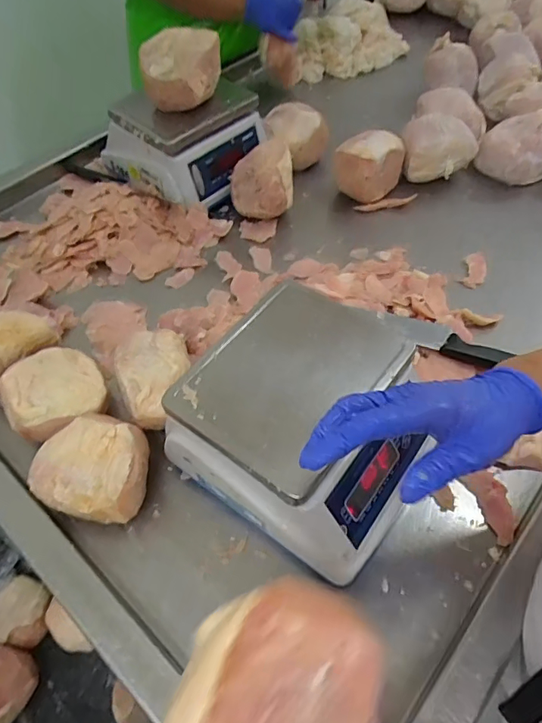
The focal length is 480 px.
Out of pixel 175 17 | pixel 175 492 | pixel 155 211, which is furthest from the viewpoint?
pixel 175 17

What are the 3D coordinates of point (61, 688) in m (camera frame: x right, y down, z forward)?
(-0.403, 0.629, 0.922)

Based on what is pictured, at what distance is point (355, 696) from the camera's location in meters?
0.255

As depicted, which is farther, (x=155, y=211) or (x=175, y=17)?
(x=175, y=17)

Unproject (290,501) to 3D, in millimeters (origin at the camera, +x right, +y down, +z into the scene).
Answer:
(17, 120, 410)

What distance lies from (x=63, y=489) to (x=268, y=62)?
1.095 m

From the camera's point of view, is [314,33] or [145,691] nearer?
[145,691]

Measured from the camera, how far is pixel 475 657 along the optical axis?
1.341 feet

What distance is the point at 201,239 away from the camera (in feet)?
2.829

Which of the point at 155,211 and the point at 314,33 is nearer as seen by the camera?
the point at 155,211

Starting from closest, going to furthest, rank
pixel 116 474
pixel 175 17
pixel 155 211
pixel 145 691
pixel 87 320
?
1. pixel 145 691
2. pixel 116 474
3. pixel 87 320
4. pixel 155 211
5. pixel 175 17

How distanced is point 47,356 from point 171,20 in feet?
3.138

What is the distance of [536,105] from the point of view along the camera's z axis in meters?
0.884

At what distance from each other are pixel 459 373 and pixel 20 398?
53.6 cm

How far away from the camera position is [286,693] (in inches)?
9.64

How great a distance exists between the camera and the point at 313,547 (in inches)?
18.13

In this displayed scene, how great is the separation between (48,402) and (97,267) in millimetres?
323

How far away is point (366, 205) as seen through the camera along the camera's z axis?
88.2 centimetres

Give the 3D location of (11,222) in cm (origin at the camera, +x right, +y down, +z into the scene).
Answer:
(-48.3, -25.9, 89.1)

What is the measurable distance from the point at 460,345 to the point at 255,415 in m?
0.317

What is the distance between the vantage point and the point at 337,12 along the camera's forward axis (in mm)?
1256

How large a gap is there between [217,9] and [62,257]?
2.429ft

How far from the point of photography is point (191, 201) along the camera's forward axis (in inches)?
32.99
